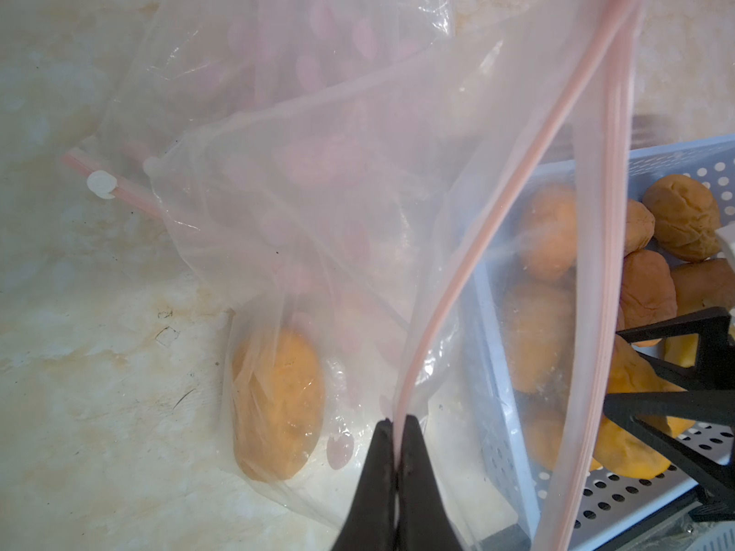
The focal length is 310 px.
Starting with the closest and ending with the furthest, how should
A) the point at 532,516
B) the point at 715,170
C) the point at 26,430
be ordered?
the point at 532,516
the point at 26,430
the point at 715,170

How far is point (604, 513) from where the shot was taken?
8.67 inches

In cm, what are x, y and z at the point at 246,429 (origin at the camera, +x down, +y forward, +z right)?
(9.1, 20.6, -7.6)

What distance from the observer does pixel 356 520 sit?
6.3cm

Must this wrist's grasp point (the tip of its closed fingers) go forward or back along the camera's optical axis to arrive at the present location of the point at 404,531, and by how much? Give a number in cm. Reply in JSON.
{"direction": "back", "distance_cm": 3.5}

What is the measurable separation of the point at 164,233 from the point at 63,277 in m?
0.07

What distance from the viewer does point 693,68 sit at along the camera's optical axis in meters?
0.37

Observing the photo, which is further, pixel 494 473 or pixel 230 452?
pixel 494 473

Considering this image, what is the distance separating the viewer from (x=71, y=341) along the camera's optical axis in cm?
23.1

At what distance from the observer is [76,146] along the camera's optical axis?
0.24 metres

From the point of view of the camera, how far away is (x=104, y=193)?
9.39 inches

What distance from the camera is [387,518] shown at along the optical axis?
63 mm

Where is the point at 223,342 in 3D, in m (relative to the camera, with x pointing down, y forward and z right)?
(0.047, 0.248, -0.109)

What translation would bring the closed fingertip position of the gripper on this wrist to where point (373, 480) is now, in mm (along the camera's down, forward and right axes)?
(-4, -25, -6)

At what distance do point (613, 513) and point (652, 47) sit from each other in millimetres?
495

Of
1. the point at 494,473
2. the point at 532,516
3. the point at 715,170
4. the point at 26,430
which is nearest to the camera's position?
the point at 532,516

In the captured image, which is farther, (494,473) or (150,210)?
(494,473)

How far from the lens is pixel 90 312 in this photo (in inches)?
9.21

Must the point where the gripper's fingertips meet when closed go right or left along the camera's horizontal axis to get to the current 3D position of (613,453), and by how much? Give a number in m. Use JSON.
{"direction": "right", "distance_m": 0.160}

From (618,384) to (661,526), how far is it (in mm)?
254

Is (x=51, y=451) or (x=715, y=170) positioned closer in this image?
(x=51, y=451)

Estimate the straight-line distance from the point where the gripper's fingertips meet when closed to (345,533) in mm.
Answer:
38

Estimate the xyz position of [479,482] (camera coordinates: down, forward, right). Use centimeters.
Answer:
(17.7, 28.0, 10.3)

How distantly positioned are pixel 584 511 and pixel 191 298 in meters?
0.33

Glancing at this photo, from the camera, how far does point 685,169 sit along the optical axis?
1.035 feet

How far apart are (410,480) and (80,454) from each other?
0.27m

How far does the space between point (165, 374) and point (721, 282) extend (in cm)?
49.9
